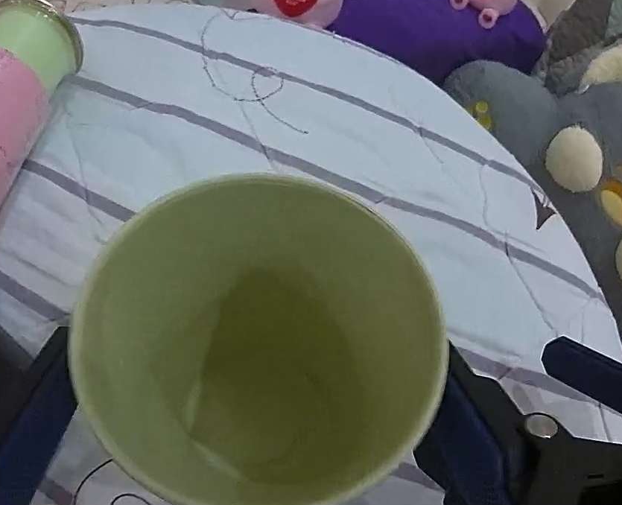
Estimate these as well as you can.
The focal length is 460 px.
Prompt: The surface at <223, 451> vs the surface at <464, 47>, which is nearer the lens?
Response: the surface at <223, 451>

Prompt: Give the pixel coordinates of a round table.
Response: <331, 135>

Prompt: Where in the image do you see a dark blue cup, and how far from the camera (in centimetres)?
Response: no dark blue cup visible

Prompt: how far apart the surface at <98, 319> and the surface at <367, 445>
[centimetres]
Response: 7.0 centimeters

